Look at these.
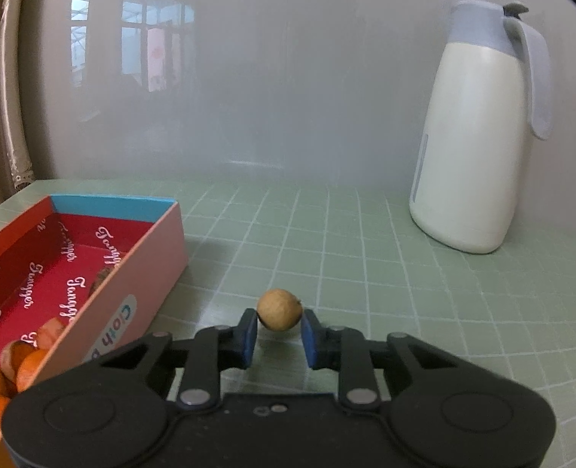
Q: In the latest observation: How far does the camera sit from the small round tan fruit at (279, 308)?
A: ~138 mm
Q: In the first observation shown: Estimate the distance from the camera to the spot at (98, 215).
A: ~222 mm
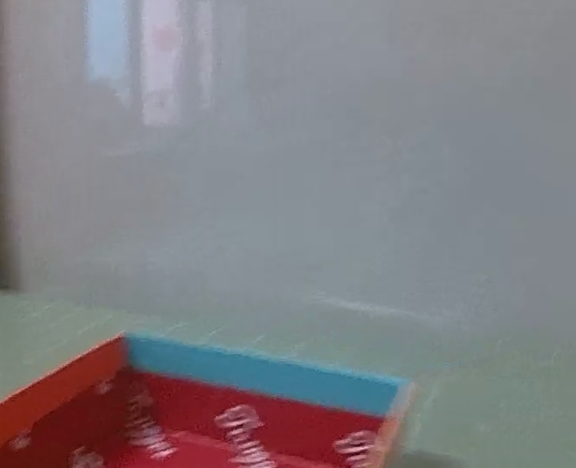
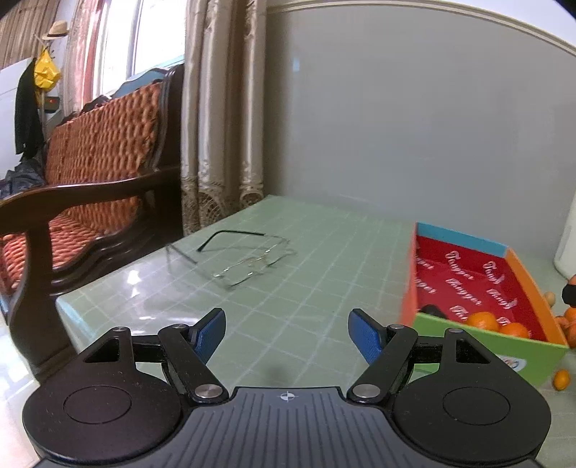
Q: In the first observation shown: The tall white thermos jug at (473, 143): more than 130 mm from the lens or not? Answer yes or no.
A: yes
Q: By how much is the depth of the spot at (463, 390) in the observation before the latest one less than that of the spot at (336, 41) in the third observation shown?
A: 75 mm
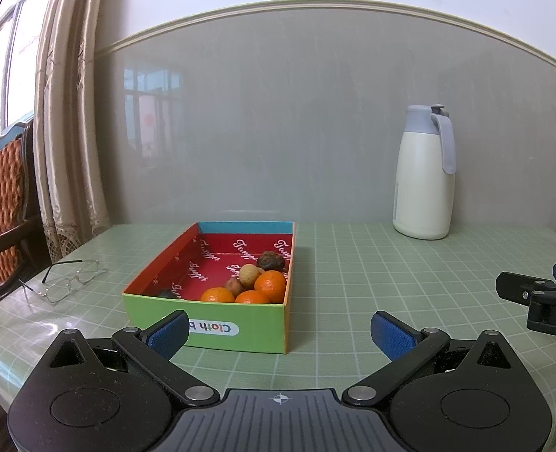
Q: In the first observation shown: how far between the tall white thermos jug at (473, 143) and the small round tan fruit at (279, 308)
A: ~231 mm
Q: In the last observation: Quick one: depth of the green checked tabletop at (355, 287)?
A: ~365 mm
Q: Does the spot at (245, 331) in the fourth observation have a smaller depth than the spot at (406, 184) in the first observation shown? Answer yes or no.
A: yes
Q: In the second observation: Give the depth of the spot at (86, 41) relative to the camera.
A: ~624 mm
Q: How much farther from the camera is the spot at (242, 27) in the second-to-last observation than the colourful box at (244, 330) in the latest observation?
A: 272 mm
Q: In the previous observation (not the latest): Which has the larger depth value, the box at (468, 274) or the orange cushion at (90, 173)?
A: the orange cushion
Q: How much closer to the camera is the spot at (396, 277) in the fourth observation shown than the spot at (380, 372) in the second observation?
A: 82 mm
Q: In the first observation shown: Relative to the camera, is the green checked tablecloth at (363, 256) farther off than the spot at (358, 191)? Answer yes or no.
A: no
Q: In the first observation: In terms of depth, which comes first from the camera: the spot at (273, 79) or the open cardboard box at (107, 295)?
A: the open cardboard box at (107, 295)
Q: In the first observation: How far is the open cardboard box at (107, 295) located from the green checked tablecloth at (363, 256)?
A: ~207 mm
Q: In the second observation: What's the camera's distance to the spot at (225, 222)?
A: ~588 mm
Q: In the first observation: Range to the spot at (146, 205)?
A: ~208 mm
